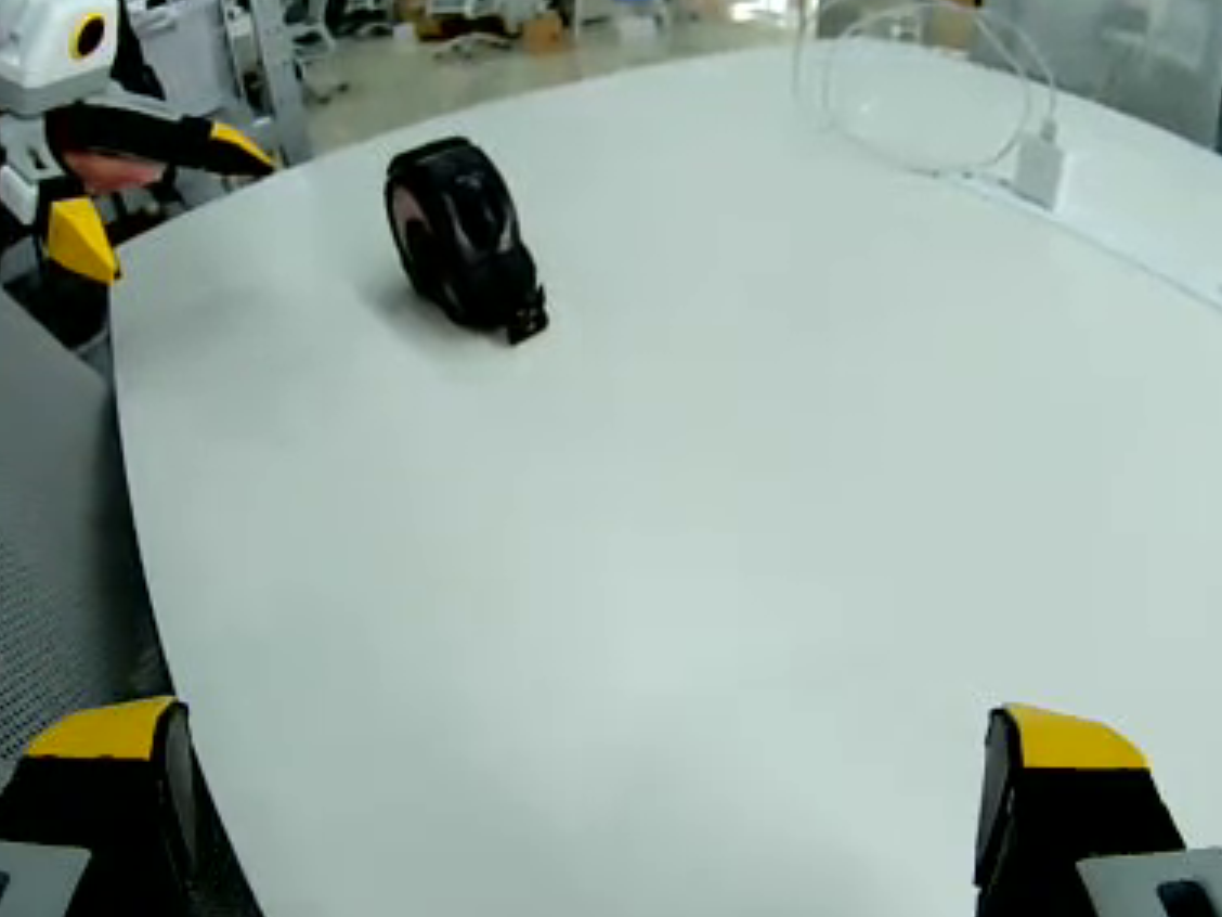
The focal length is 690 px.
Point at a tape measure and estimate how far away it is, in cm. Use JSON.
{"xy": [469, 235], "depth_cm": 31.6}
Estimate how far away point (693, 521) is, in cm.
23.2
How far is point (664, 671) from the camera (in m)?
0.188
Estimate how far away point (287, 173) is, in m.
0.595
